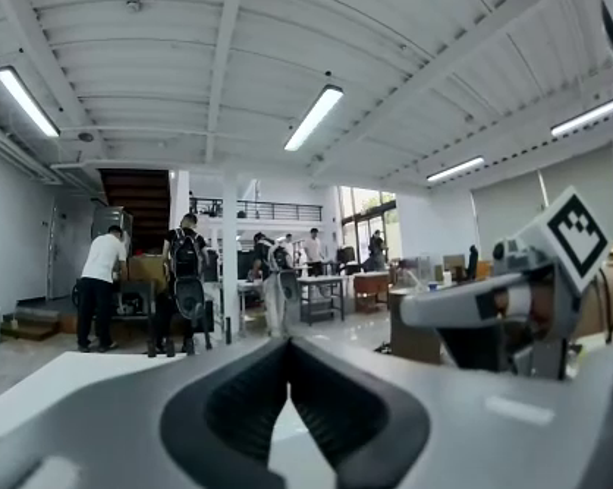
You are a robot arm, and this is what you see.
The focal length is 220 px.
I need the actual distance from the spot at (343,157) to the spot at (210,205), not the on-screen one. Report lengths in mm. 3176 mm.
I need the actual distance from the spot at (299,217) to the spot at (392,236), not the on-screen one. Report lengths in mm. 2123 mm.
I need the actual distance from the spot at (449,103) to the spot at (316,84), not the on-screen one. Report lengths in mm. 1708 mm.
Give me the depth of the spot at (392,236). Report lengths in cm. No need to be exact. 488 cm.
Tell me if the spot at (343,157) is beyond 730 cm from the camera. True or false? False.
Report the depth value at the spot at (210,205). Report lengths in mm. 4794 mm.
